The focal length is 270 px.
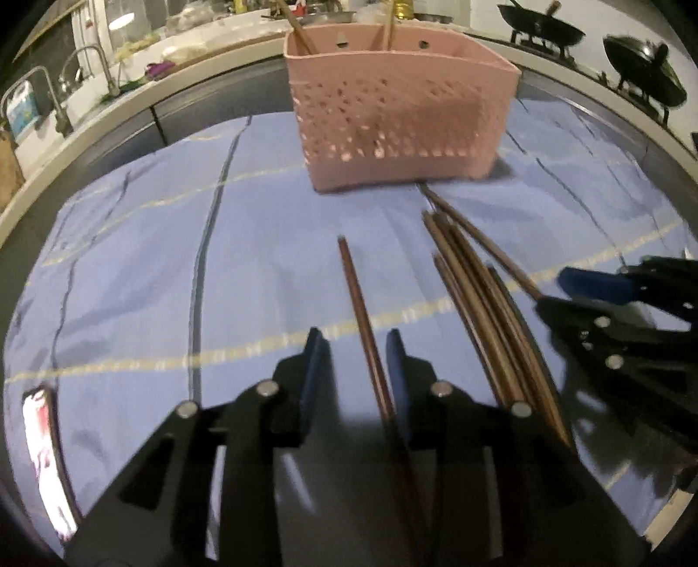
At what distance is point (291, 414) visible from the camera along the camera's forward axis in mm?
72

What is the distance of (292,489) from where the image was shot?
86 mm

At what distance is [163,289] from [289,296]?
88mm

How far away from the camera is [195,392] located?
0.109 metres

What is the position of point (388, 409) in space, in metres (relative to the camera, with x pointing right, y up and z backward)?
(0.016, -0.059, -0.108)

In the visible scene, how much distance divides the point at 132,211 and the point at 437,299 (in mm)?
279

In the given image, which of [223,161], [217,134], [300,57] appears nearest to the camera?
[300,57]

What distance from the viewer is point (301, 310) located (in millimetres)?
136

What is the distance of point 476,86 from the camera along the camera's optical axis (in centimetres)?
13.1

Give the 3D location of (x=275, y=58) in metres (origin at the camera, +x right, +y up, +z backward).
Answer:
(-0.169, 0.473, -0.426)

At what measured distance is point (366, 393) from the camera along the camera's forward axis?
0.112 m

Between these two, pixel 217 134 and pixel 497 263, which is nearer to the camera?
pixel 497 263

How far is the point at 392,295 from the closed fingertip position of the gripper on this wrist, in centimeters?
3.4

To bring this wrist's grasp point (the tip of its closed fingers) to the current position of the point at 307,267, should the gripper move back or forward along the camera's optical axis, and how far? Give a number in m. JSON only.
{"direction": "forward", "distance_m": 0.021}

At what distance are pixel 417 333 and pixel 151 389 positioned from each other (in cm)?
14.7

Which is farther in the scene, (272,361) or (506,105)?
(506,105)

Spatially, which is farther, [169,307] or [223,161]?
[223,161]

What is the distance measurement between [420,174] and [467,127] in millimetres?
52

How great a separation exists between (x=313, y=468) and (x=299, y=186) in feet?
0.603

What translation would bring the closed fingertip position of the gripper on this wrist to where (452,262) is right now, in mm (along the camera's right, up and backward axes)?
(57, 42, -16)

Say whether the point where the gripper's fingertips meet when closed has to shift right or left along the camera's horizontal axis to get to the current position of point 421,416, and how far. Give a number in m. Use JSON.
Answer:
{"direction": "right", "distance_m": 0.021}

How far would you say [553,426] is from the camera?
0.092 meters

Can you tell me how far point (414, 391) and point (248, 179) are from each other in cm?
20.2

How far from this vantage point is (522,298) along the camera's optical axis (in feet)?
0.448

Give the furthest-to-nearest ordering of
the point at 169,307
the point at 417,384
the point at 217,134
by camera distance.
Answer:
the point at 217,134 → the point at 169,307 → the point at 417,384

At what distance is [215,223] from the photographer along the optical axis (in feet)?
0.572

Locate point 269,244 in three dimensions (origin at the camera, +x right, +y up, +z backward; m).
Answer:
(-0.052, 0.020, -0.161)
